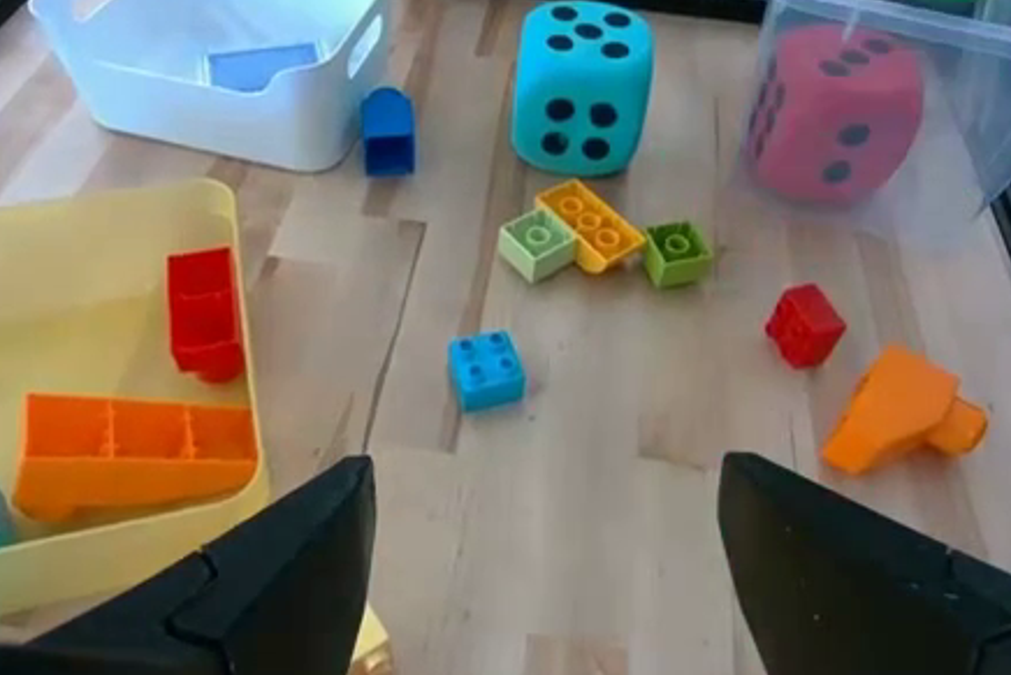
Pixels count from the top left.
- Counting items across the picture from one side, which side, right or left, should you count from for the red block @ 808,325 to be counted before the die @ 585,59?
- right
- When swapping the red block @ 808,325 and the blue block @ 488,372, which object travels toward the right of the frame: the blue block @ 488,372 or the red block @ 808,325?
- the blue block
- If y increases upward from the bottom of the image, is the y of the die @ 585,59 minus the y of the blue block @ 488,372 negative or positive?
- positive
